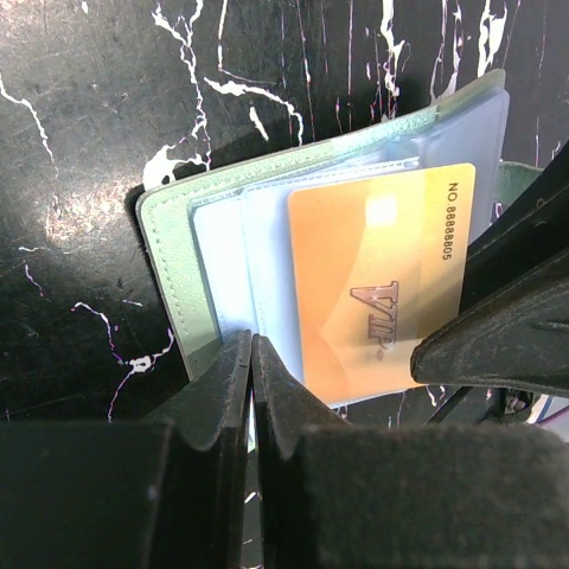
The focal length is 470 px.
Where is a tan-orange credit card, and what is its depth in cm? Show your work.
Location: (378, 243)
Edges: (296, 293), (461, 277)
Span in pixels = sqrt((461 - 296)^2 + (293 - 277)^2) = 166 px
Actual span: about 5.4 cm
Distance = focal length * actual span / span in pixels = 470 * 5.4 / 166 = 15.3 cm
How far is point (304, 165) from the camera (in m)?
0.14
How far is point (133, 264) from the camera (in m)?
0.12
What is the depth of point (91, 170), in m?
0.11
